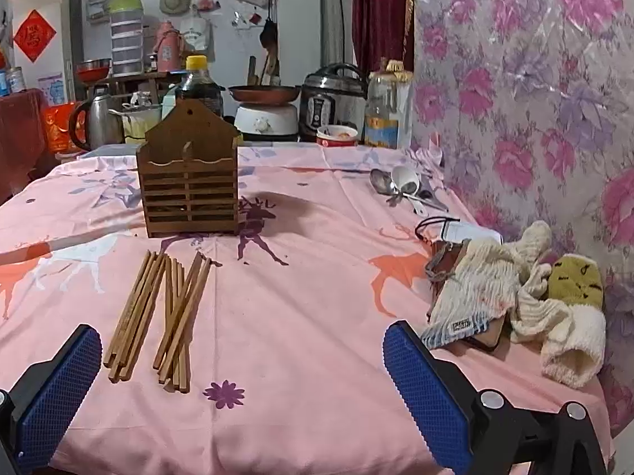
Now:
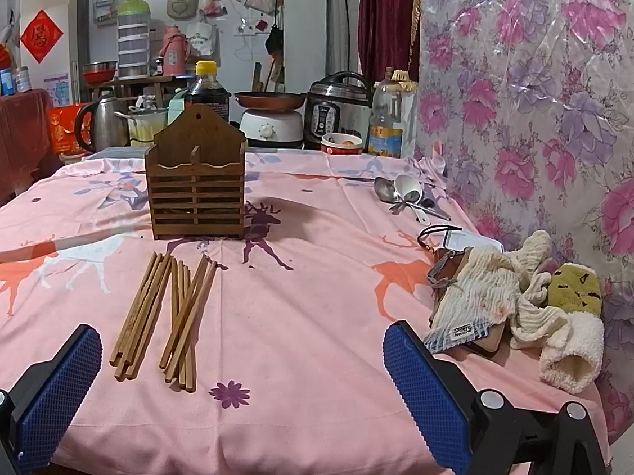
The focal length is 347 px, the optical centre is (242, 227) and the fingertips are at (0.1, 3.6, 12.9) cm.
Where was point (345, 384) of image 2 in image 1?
[342, 381]
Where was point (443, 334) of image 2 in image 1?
[441, 329]
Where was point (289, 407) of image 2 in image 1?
[285, 406]
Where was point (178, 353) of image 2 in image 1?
[172, 353]
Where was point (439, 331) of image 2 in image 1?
[437, 326]
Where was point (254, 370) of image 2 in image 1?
[249, 369]
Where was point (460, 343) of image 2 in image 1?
[459, 338]
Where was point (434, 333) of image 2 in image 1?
[432, 328]
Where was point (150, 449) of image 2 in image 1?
[144, 451]
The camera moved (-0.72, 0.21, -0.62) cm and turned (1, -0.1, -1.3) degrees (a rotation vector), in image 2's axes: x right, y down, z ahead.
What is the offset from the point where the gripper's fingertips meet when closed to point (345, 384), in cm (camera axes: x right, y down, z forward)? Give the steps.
Match in image 1: (342, 381)
Lens distortion: too large to triangulate
Depth by eye ~ 27.5 cm
Right of the camera ~ 9.1 cm
Down from the camera ~ 13.9 cm
Offset = (right, down, depth) - fingertips = (9.1, 13.9, 27.5) - (0.1, 3.6, 12.9) = (9.0, 10.3, 14.6) cm
Between the fingers? no
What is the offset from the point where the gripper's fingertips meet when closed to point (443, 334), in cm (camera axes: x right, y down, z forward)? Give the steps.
Match in image 1: (441, 329)
Lens distortion: too large to triangulate
Depth by eye ~ 28.9 cm
Right of the camera ~ 19.7 cm
Down from the camera ~ 10.5 cm
Offset = (right, down, depth) - fingertips = (19.7, 10.5, 28.9) - (0.1, 3.6, 12.9) = (19.6, 6.9, 16.0) cm
Between the fingers? no
